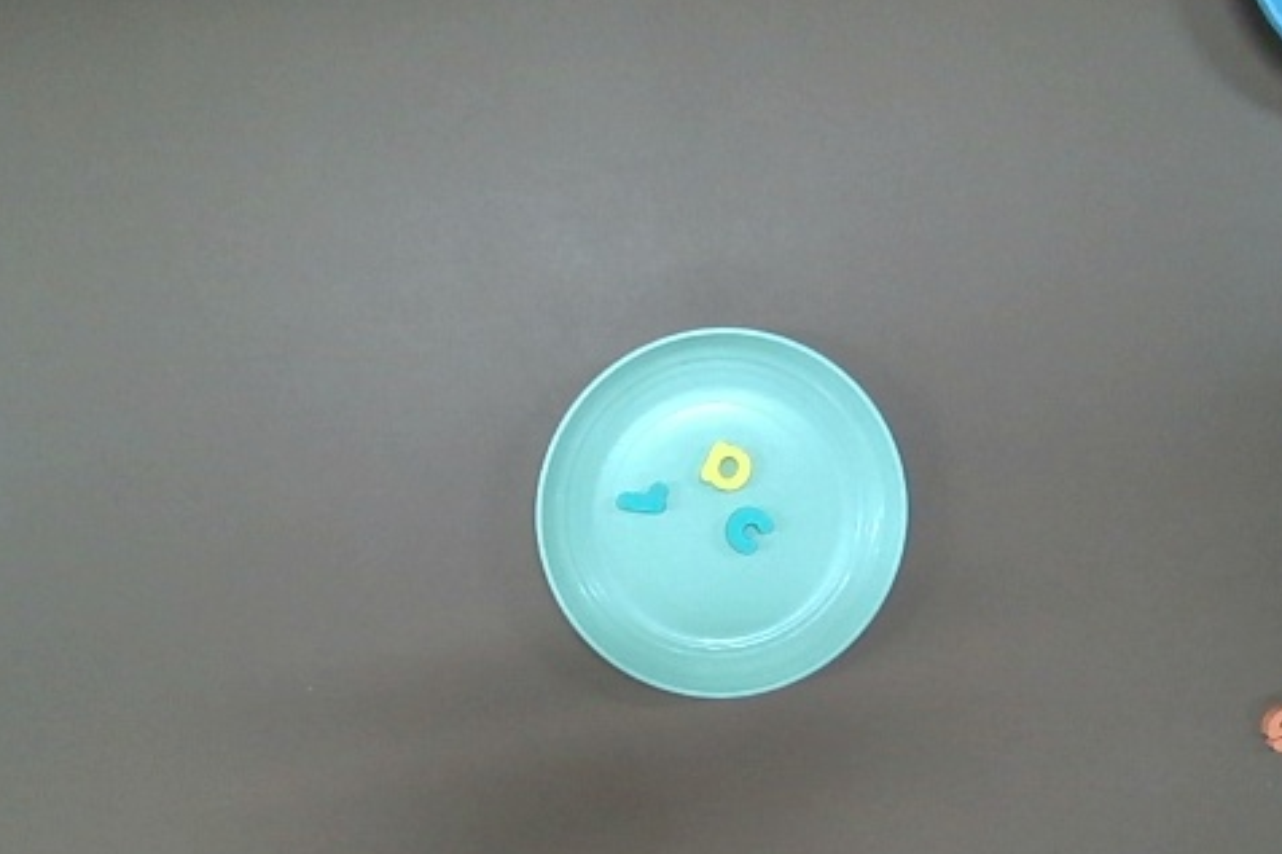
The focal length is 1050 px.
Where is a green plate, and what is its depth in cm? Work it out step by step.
Location: (721, 586)
Edges: (555, 595), (887, 430)
Apparent size = √((887 − 555)² + (595 − 430)²) = 371 px
True size ≈ 19.7 cm
Distance from the camera = focal length × true size / apparent size = 1050 × 19.7 / 371 = 55.8 cm
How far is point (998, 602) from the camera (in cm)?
59.1
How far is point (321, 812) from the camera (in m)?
0.59
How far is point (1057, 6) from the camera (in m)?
0.55
